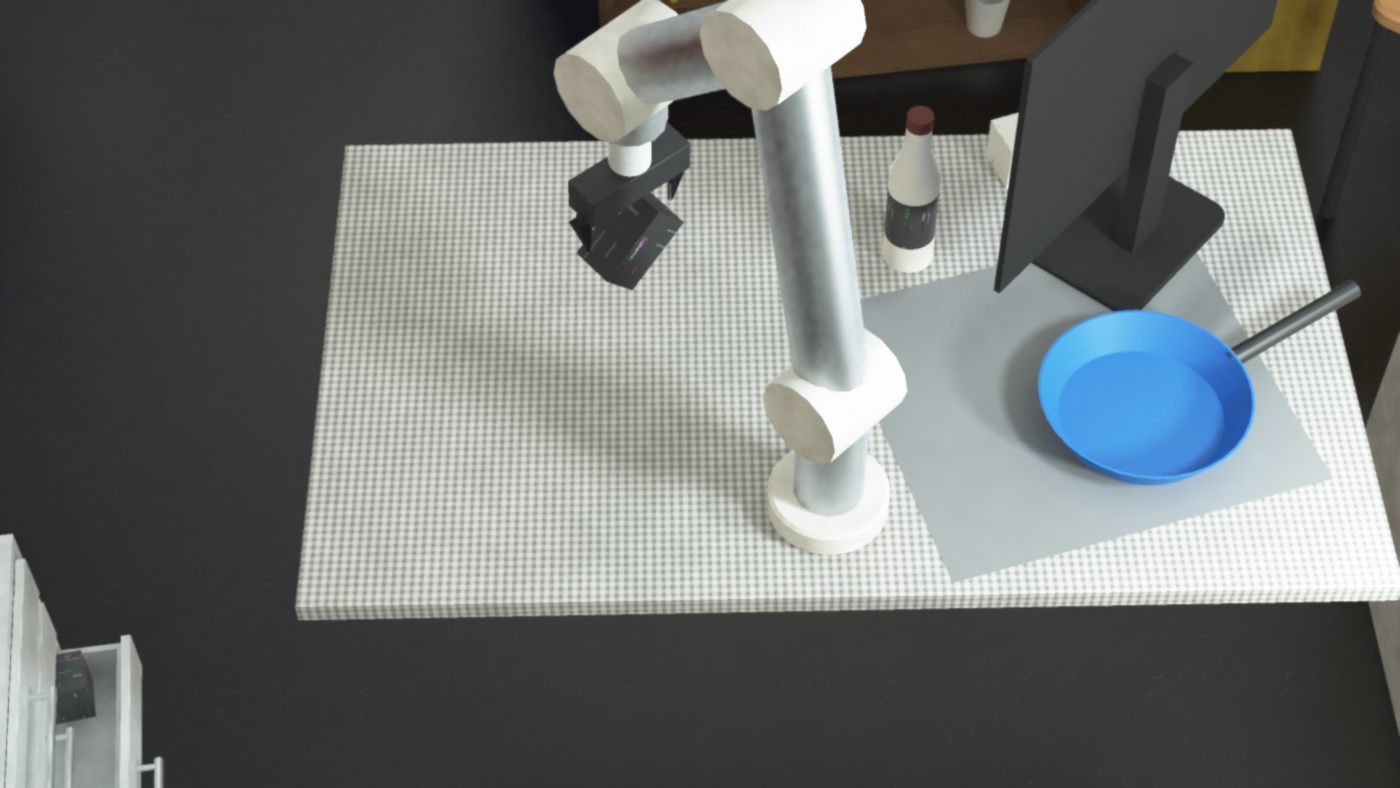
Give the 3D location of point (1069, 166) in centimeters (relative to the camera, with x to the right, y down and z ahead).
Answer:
(40.0, -24.6, 251.0)

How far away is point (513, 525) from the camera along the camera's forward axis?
253.0 centimetres

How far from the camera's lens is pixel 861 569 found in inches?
98.07

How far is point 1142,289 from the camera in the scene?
8.928 ft

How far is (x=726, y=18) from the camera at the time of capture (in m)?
2.03

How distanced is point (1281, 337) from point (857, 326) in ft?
1.97

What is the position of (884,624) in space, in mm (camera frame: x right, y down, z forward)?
(270, 337, 3385)

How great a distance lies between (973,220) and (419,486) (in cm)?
75.3

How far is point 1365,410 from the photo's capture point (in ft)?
11.89

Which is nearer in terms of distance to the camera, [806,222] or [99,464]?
[806,222]

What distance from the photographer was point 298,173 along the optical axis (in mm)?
3959

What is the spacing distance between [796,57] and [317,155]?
2.10 m

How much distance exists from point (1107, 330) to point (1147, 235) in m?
0.17

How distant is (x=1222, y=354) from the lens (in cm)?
262.4

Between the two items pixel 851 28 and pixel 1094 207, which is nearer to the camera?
pixel 851 28

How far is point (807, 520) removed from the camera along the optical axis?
248.9 cm

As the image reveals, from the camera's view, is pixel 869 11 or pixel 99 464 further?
pixel 869 11
